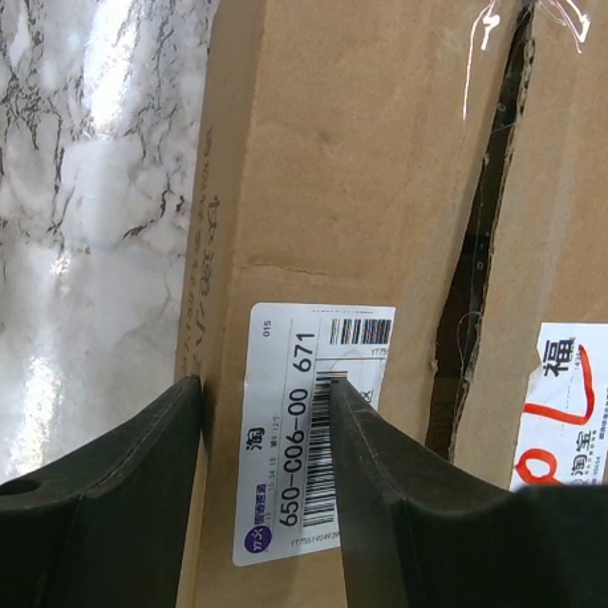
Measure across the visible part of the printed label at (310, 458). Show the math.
True span ~ 7.2 cm
Edges: (303, 554), (323, 304)
Span in pixels = sqrt((323 - 303)**2 + (554 - 304)**2) = 251 px
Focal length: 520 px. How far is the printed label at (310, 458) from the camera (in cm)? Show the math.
Distance from the camera = focal length * true span / span in pixels = 520 * 7.2 / 251 = 14.9 cm
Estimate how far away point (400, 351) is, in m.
0.147
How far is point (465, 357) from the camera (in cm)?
14.9
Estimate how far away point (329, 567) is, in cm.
15.2
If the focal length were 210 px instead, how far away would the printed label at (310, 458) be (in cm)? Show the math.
Distance from the camera = focal length * true span / span in pixels = 210 * 7.2 / 251 = 6.0 cm
